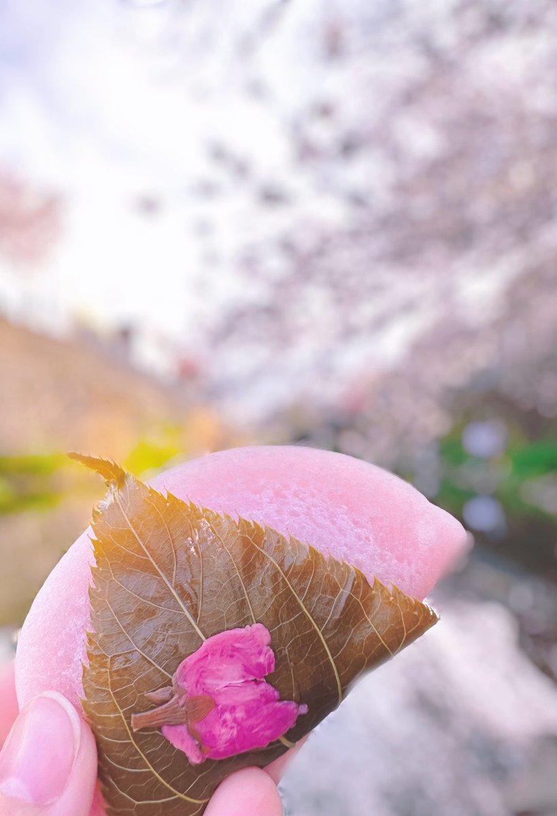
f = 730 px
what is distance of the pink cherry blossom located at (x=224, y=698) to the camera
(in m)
Approx. 0.117 m.
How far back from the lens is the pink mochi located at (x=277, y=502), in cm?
Approx. 13.1 cm.
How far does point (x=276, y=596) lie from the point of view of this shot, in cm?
Approx. 11.9 cm.
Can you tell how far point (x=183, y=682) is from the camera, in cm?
Approx. 11.6 cm.
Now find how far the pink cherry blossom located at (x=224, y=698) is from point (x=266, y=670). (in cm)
Approx. 0.8 cm.
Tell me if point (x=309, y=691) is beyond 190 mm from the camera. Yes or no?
No.
